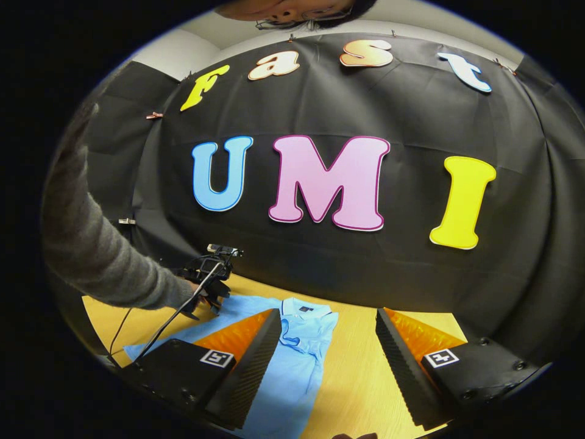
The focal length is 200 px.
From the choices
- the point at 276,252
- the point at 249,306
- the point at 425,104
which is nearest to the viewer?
the point at 425,104

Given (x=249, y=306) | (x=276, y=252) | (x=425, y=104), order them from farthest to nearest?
(x=276, y=252) > (x=249, y=306) > (x=425, y=104)

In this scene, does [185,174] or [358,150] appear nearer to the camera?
[358,150]

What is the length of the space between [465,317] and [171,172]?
1426 millimetres

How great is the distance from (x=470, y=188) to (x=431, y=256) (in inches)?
9.77

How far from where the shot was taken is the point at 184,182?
768 millimetres

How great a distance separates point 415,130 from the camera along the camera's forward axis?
0.40 meters

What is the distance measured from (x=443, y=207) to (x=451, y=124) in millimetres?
272

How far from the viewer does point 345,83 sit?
45.6 centimetres

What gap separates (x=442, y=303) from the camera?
45.8cm

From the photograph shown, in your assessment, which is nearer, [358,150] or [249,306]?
[358,150]

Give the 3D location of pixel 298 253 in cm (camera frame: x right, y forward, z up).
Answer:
(1.9, 64.2, -12.9)

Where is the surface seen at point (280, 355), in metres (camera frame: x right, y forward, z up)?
(-0.045, 0.337, -0.337)

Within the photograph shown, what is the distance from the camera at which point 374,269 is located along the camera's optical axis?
54.1 cm

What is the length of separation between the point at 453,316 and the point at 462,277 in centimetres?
18.4

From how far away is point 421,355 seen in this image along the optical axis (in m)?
0.06

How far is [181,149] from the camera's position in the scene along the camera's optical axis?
0.73m

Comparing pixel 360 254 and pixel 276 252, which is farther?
pixel 276 252

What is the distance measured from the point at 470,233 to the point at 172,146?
1.24m

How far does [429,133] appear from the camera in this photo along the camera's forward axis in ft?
1.24

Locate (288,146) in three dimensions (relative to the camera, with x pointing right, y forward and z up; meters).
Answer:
(-0.019, 0.556, 0.250)

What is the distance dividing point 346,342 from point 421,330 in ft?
1.33

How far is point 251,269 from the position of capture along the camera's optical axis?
0.78m
